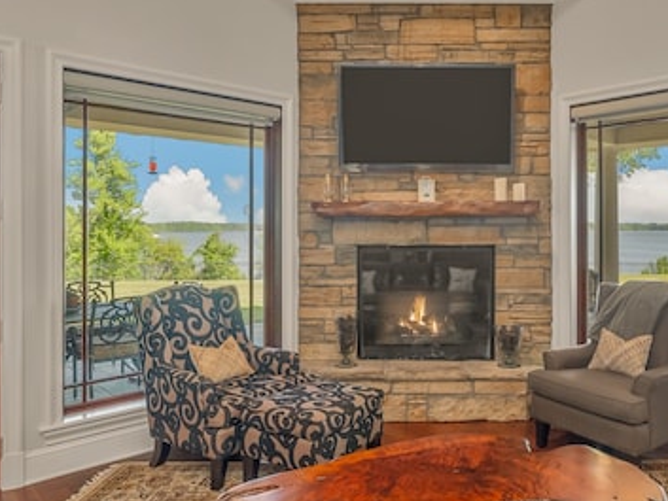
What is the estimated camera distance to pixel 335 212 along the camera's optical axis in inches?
178

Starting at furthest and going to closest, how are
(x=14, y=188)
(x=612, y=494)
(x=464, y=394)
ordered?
(x=464, y=394) → (x=14, y=188) → (x=612, y=494)

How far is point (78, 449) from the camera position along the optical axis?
378 cm

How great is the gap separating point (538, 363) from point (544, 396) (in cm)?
83

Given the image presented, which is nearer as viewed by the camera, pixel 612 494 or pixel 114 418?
pixel 612 494

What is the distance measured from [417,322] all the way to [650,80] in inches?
96.1

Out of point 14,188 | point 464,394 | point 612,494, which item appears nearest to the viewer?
point 612,494

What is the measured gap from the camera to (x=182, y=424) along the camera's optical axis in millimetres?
3415

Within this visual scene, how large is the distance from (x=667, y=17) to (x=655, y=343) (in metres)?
2.17

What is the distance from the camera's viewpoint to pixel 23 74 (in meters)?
3.57

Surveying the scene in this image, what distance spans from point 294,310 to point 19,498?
2033 mm

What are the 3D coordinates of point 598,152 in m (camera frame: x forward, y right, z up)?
(4.35, 2.04, 0.76)

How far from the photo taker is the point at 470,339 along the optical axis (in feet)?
15.0

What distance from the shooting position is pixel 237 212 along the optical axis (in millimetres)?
4683

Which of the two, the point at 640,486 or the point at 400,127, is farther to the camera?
the point at 400,127

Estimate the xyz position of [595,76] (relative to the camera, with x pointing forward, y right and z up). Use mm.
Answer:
(4149, 1921, 1280)

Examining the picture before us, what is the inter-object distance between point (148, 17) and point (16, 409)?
8.11 feet

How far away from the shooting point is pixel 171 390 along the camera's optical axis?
3483mm

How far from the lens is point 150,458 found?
12.7 ft

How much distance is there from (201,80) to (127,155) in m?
0.71

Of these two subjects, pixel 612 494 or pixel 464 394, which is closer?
pixel 612 494

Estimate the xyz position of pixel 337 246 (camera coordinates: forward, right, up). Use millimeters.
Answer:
(4698, 51, 31)

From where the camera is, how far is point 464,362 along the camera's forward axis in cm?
453
